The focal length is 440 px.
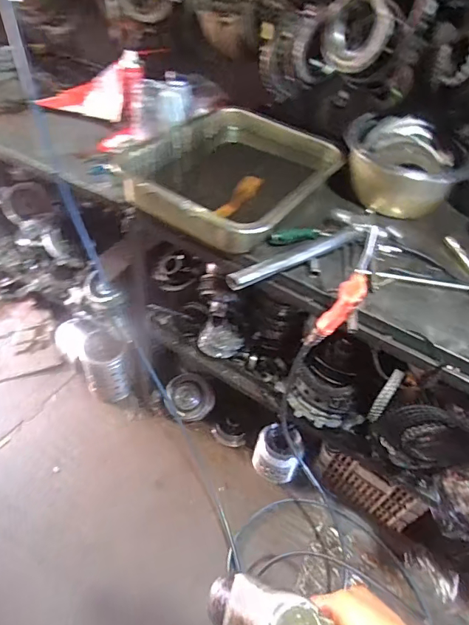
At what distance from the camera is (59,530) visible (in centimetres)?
131.8

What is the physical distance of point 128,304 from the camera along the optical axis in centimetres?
128.4

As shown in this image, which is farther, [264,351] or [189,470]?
[189,470]

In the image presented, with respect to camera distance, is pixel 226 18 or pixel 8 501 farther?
pixel 8 501

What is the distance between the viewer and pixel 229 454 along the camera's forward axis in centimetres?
152.2

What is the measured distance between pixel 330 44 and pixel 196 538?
138.7cm

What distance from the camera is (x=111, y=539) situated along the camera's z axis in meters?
1.300

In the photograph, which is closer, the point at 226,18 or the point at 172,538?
the point at 226,18

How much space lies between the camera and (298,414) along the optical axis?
1064mm

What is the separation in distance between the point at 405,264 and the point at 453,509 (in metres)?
0.550

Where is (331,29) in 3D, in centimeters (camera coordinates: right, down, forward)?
(21.6, -62.6, 98.1)

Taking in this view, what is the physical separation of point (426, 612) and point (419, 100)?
1352 millimetres

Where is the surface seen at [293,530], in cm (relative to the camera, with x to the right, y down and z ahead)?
(18.5, 68.6, 139.4)

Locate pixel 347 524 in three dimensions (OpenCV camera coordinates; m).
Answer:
(0.354, 0.665, 1.398)

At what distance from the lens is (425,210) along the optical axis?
1063 mm

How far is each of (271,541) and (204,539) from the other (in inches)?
8.20

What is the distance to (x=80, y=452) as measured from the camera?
150.4 centimetres

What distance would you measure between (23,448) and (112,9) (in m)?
1.432

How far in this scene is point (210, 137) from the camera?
3.896 feet

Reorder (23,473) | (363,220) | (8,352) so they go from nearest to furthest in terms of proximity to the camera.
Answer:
1. (363,220)
2. (23,473)
3. (8,352)

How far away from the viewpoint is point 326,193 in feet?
3.498

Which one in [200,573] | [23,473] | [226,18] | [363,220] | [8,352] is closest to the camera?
[363,220]

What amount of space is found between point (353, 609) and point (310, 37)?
1082 mm
